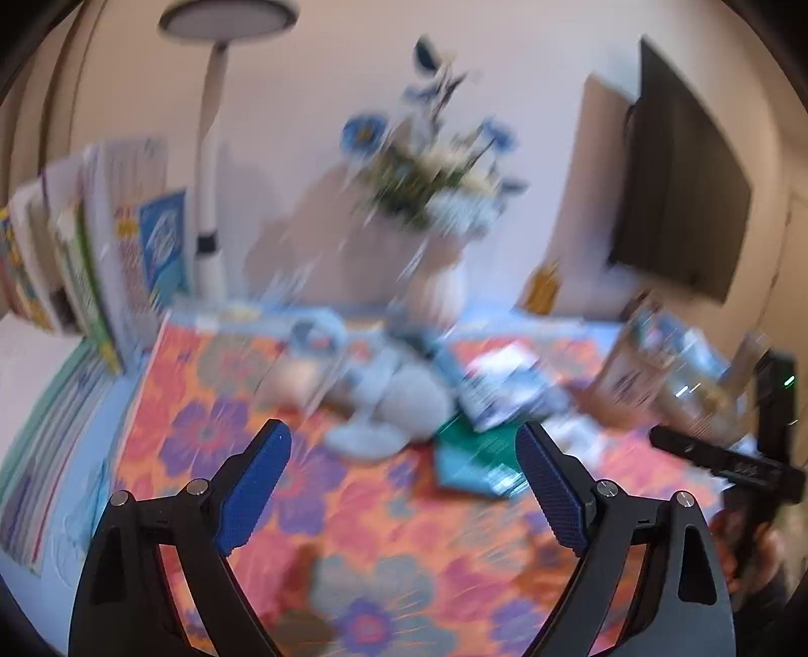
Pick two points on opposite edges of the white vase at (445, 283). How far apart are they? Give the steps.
True span: about 8.2 cm
Opposite edges: (414, 273), (467, 290)
Span in pixels = sqrt((467 - 414)^2 + (290 - 273)^2) = 56 px
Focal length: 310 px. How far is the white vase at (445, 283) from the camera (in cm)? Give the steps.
Depth = focal length * true span / span in pixels = 310 * 8.2 / 56 = 45.4 cm
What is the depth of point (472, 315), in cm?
57.0
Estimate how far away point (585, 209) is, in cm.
53.0
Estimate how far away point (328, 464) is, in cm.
26.1
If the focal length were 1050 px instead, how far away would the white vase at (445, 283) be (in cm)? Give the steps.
Depth = focal length * true span / span in pixels = 1050 * 8.2 / 56 = 153.8 cm
